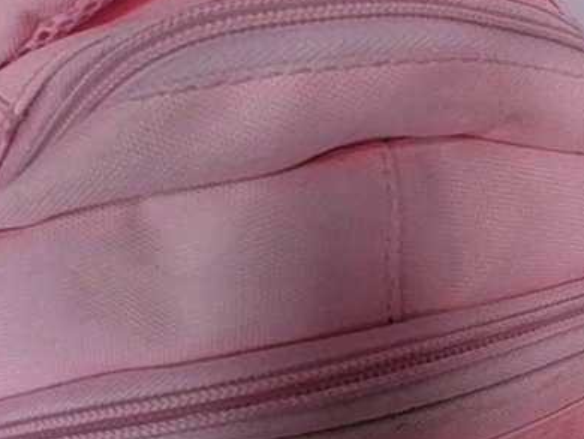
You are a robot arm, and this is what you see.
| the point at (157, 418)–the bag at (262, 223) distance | 3.7 centimetres. |
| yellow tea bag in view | No. |
